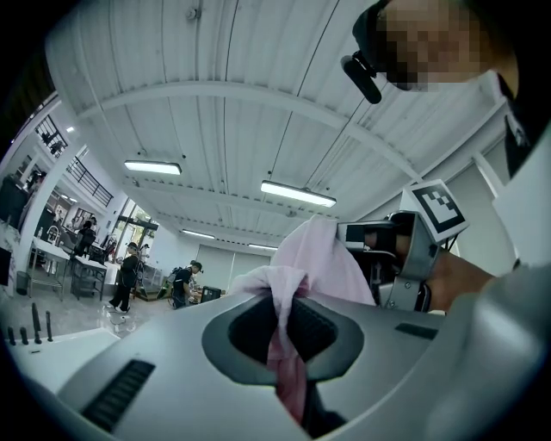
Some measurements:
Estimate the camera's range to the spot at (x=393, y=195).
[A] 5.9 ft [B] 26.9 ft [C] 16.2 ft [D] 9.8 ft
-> A
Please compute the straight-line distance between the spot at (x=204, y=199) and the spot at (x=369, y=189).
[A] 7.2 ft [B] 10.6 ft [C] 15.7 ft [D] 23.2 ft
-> B
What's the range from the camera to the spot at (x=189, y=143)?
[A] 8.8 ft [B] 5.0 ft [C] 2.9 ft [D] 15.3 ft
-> B
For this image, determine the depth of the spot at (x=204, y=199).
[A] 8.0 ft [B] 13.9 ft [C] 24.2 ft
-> A
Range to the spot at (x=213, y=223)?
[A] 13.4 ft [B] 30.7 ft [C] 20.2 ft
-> A
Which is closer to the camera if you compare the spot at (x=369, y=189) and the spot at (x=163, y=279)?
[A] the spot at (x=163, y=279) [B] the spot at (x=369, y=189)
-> B
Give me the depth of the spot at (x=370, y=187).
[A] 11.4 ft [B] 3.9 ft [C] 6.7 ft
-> C
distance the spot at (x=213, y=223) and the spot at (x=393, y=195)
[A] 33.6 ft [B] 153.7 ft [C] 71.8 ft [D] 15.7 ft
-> D
